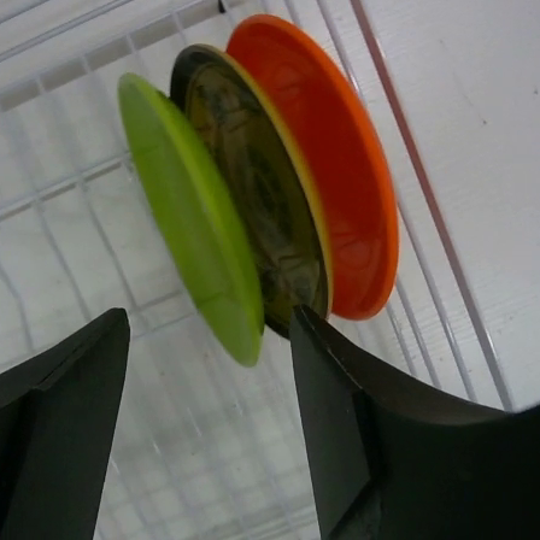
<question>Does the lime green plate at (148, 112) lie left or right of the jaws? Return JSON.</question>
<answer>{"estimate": "left"}</answer>
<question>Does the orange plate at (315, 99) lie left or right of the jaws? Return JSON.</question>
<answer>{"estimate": "right"}</answer>
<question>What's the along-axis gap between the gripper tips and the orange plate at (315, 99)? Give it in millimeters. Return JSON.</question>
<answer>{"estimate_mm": 74}</answer>
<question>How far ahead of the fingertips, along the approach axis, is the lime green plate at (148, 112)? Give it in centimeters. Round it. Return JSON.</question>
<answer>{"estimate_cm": 8}</answer>
